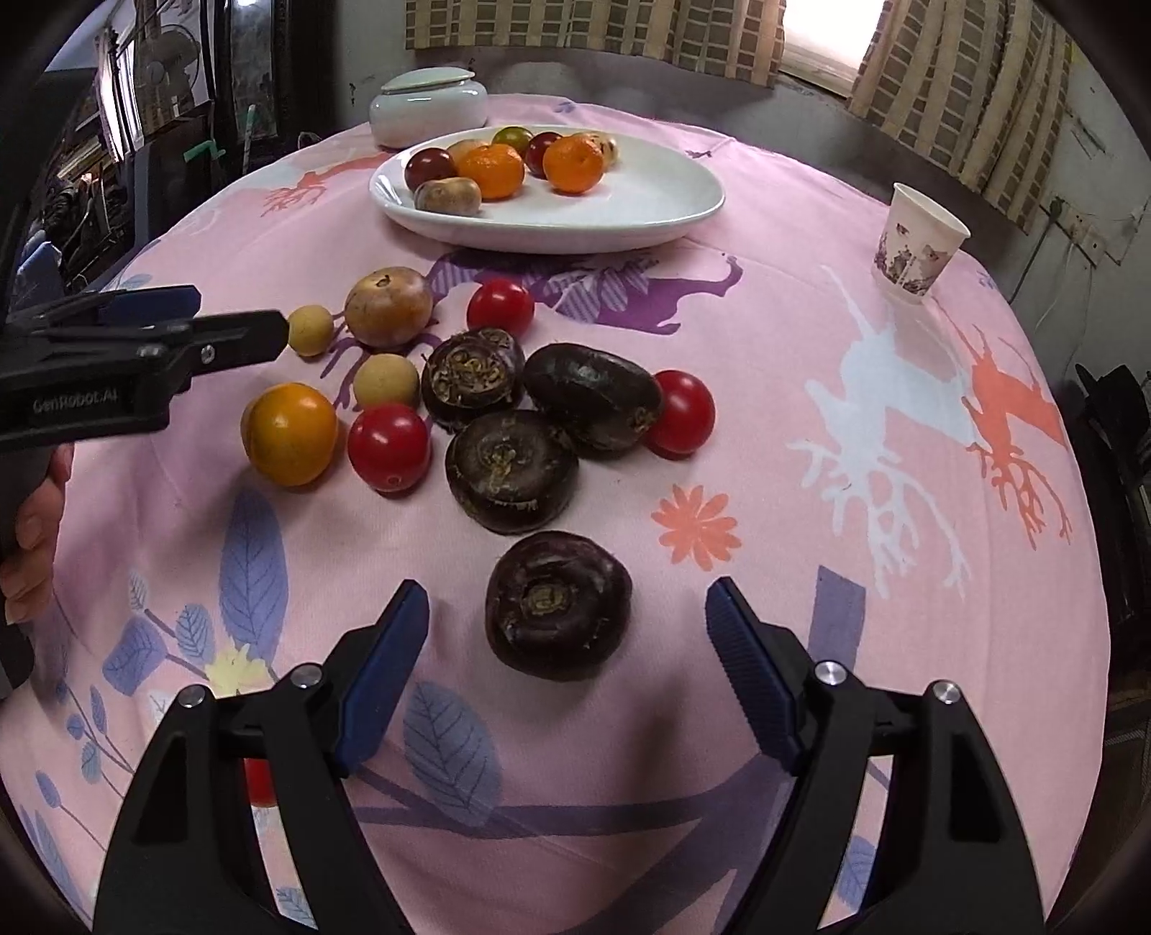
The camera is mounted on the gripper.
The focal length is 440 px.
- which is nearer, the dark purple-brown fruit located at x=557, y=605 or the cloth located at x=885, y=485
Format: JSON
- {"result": "dark purple-brown fruit"}
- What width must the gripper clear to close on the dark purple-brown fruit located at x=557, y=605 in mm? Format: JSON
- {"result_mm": 40}
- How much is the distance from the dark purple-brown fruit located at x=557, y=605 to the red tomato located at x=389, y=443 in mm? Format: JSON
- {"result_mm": 74}
